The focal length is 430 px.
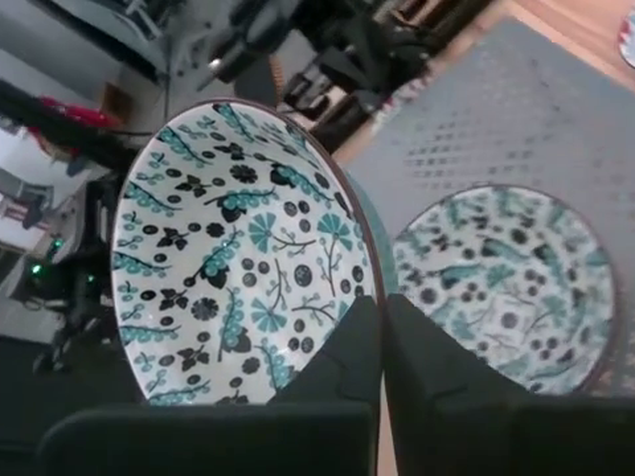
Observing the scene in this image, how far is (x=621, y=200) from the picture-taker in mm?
247

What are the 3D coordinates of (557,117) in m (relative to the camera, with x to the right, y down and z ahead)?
(0.169, -0.085, 0.293)

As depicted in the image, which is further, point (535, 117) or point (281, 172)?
point (535, 117)

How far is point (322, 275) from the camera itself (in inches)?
6.38

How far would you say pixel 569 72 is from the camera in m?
0.29

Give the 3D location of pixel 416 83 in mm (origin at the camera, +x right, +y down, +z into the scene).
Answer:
(136, -212, 587)

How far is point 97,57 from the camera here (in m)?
4.56

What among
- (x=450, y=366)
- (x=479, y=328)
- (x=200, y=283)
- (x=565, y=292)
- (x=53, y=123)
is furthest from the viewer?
(x=53, y=123)

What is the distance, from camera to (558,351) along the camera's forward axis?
20.3 cm

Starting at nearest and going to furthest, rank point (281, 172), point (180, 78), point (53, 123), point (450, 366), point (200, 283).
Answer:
point (450, 366), point (281, 172), point (200, 283), point (53, 123), point (180, 78)

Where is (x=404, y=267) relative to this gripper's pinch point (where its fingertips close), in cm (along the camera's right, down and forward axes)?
(3.4, -0.2, 13.3)

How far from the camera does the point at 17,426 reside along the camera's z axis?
1926 millimetres

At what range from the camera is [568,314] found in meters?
0.20

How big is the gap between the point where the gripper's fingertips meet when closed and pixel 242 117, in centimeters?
7.1

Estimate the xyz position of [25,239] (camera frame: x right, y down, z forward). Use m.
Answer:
(-3.219, 0.023, 4.878)

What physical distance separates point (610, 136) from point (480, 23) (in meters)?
0.41

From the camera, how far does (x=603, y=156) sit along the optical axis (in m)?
0.26

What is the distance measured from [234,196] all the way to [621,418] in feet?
0.50

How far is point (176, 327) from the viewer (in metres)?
0.18

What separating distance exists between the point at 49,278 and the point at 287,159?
0.70 meters

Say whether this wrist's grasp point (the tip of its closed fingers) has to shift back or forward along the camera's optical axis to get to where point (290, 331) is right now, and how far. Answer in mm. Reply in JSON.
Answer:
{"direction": "forward", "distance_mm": 63}

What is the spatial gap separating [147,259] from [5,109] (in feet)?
1.71

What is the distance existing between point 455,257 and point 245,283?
12.8cm

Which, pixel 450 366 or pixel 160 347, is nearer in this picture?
pixel 450 366

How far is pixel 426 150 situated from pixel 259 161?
30.0 centimetres

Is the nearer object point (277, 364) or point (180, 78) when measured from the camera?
point (277, 364)

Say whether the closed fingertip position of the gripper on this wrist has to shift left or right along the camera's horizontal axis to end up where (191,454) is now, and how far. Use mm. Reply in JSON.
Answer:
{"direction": "left", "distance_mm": 26}
